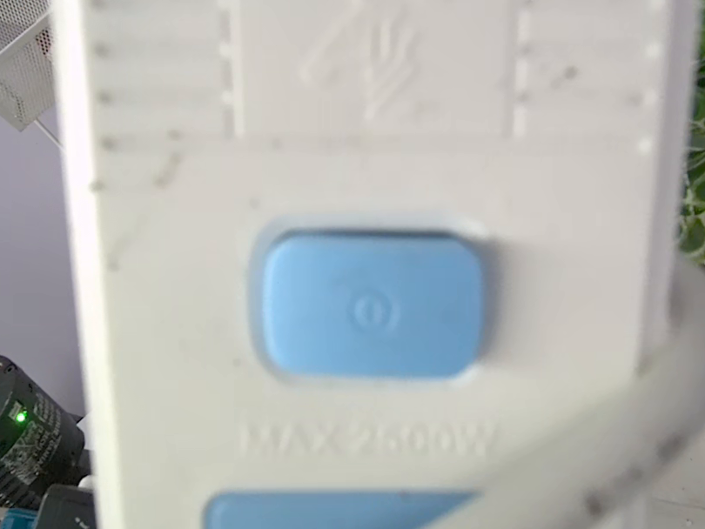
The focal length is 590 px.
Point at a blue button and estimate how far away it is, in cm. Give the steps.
Location: (370, 307)
Endpoints: (260, 303), (484, 307)
Span in pixels = sqrt((484 - 260)**2 + (307 - 303)**2) = 224 px
True span ~ 2.1 cm
Depth = focal length * true span / span in pixels = 590 * 2.1 / 224 = 5.5 cm
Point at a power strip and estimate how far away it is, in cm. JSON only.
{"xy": [376, 43], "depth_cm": 5.1}
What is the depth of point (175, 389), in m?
0.057
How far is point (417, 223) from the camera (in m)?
0.054
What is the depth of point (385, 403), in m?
0.057
